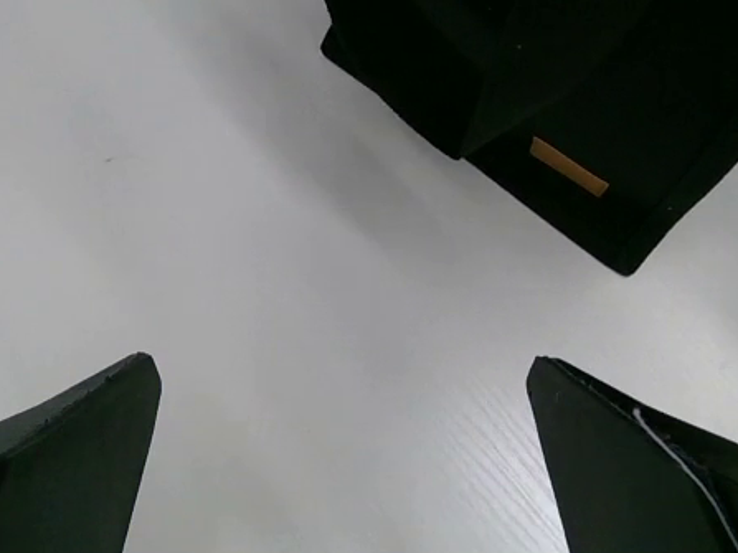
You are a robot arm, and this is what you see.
From where the picture was taken, the surface at (x=225, y=367) is about 15.0 inches away.
The estimated depth of the surface at (x=613, y=515) from the camera is 4.1 inches.
Between the surface at (x=225, y=367) and the surface at (x=10, y=73), the distance is 10.9 inches.
In the depth comparison of the surface at (x=243, y=418) and the surface at (x=10, y=73), the closer one is the surface at (x=243, y=418).
